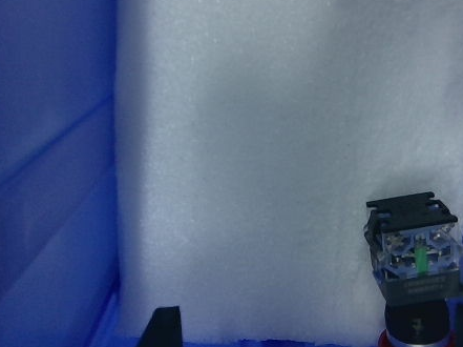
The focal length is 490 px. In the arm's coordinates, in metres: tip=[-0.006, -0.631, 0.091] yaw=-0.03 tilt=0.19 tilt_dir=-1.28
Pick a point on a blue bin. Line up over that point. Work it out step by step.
Blue bin: pixel (27, 238)
Where the gripper would land: (292, 215)
Gap right in the picture ≈ -0.094 m
Gap up in the picture ≈ 0.027 m (measured parallel to the ground, though from here the point appears below the landing spot)
Picture right, in the arm's axes = (cos(yaw), sin(yaw)) = (cos(-0.03), sin(-0.03)) = (1.000, -0.030)
Picture up, in the arm's axes = (-sin(yaw), cos(yaw)) = (0.030, 1.000)
Move = gap right × picture right + gap up × picture up = -0.094 × (1.000, -0.030) + 0.027 × (0.030, 1.000) = (-0.093, 0.030) m
Goal = tip + move = (-0.006, -0.631) + (-0.093, 0.030) = (-0.099, -0.601) m
Distance to move = √((-0.093)² + 0.030²) = 0.098 m
Lined up already (within 0.02 m)? 0.098 ≥ 0.02, so no
